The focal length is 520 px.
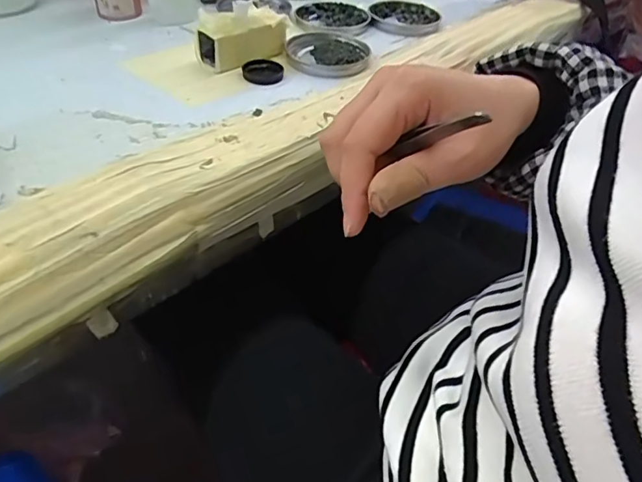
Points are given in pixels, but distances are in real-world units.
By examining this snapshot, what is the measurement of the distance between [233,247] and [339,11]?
33.0 centimetres

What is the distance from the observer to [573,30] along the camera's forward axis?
0.66 metres

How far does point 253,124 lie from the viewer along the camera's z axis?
39.8 centimetres

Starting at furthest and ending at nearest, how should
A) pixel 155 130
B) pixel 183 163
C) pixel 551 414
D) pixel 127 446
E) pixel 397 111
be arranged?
pixel 127 446 > pixel 155 130 > pixel 183 163 > pixel 397 111 > pixel 551 414

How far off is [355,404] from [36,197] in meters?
0.28

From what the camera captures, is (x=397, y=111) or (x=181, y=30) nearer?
(x=397, y=111)

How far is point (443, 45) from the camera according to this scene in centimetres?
52.3

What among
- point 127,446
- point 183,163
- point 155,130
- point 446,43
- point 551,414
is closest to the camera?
point 551,414

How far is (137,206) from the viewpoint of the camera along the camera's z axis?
0.31m

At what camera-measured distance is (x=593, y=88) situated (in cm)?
28.4

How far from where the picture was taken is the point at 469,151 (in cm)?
26.1

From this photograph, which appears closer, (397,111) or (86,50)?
(397,111)

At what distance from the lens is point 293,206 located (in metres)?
0.41

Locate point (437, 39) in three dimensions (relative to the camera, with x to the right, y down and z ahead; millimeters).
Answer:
(119, -206, 534)

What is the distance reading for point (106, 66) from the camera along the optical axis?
1.465ft

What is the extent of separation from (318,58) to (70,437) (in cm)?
50.0

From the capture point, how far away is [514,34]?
1.828 ft

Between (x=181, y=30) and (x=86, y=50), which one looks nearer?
(x=86, y=50)

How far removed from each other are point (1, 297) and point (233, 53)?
286 mm

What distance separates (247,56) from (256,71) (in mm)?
22

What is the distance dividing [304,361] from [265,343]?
0.116 ft

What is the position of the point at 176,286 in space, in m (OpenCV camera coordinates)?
(-0.101, 0.032, 0.362)

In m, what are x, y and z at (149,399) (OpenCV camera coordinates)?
(-0.209, 0.194, 0.635)
